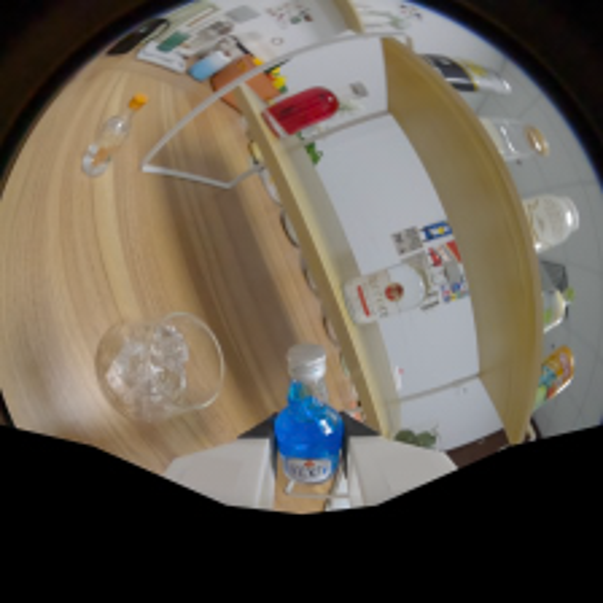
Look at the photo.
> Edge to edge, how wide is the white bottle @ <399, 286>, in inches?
1.3 in.
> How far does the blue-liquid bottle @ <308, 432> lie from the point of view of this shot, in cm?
9.5 cm.
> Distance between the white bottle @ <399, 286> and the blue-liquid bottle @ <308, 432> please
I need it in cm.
12.0 cm.
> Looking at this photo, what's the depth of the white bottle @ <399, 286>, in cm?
16.3 cm.
